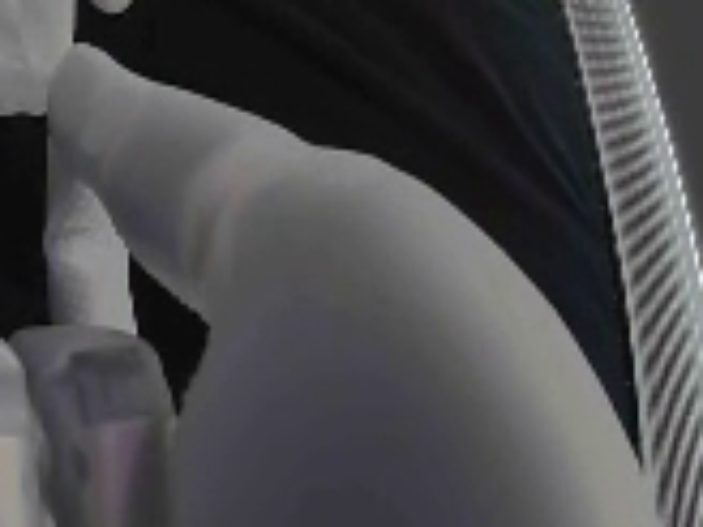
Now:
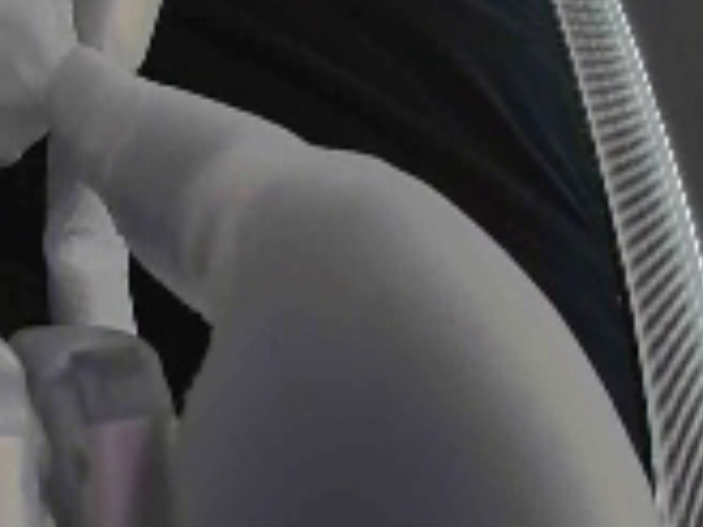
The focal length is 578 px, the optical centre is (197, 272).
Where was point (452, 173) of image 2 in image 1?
[452, 156]
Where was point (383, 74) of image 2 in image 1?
[387, 52]
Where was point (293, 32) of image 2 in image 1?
[298, 2]
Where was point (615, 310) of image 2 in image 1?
[611, 309]
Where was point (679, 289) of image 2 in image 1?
[675, 290]
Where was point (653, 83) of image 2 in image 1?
[657, 83]
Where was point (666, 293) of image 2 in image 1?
[662, 294]
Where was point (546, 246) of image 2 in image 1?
[543, 236]
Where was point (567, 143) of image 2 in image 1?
[569, 136]
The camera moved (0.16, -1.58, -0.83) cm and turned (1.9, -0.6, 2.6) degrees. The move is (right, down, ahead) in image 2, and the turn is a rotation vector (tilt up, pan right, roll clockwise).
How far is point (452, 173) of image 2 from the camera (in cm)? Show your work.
Match in image 1: (452, 156)
Lens distortion: too large to triangulate
Depth: about 121.0 cm
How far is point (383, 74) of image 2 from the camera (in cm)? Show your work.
Match in image 1: (387, 52)
Lens distortion: too large to triangulate
Depth: about 120.2 cm
